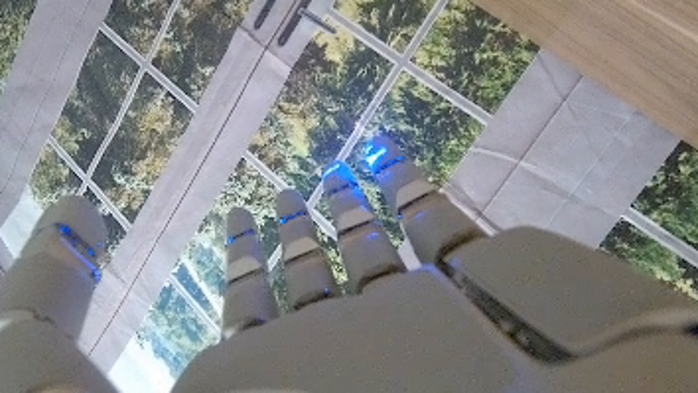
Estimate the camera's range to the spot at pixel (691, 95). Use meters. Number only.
0.359
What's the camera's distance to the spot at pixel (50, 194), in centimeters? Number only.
66.4
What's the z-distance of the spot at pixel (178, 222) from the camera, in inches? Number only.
23.1
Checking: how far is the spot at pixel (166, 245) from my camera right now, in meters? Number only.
0.590
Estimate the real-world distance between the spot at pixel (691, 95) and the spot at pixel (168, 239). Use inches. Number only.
22.3
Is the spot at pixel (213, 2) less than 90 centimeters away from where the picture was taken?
yes
